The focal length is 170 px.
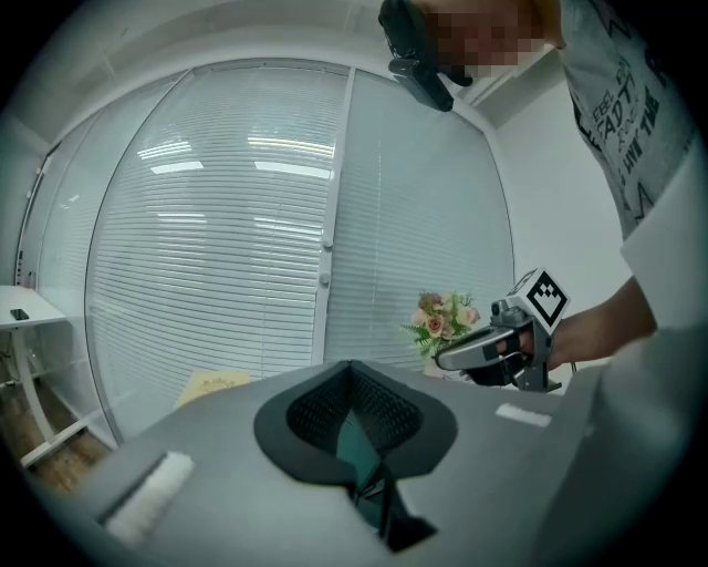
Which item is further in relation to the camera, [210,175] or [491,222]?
[491,222]

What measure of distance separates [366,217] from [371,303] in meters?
0.295

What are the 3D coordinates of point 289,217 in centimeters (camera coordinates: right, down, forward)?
(-19.6, -19.8, 48.1)

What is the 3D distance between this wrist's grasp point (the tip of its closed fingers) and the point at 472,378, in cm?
20.1

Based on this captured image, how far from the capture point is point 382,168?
584 millimetres

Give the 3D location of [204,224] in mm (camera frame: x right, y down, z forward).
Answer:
(-466, -180, 407)

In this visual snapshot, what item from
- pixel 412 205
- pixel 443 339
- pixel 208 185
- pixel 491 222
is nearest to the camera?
pixel 443 339

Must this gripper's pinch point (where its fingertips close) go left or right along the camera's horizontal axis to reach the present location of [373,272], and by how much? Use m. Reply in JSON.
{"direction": "right", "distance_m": 0.061}

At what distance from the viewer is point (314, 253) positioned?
0.496 meters

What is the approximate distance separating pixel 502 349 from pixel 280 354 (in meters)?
0.520

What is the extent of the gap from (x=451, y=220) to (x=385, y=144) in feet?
1.464

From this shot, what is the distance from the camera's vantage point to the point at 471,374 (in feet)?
0.615

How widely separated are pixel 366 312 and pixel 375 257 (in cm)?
18.6

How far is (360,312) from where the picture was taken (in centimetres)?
53.0

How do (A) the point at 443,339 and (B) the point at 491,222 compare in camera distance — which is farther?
(B) the point at 491,222

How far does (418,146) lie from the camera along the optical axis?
648 millimetres

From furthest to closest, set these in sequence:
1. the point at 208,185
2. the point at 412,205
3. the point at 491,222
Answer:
the point at 491,222, the point at 412,205, the point at 208,185

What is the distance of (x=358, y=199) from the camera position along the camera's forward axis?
1.804 ft

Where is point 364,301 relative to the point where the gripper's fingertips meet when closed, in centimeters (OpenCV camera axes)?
(3.0, 1.3, 42.5)

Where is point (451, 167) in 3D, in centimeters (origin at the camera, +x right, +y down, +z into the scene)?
(51.7, -59.2, 69.5)

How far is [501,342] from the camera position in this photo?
157 mm

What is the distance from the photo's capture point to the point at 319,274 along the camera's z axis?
484 mm

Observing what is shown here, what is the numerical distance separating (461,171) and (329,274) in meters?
0.911

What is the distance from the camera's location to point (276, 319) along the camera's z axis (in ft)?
1.505

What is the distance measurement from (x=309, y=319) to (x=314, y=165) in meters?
0.520

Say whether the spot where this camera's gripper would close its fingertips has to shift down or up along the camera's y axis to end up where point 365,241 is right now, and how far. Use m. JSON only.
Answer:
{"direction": "up", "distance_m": 0.185}

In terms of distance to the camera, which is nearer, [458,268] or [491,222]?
[458,268]
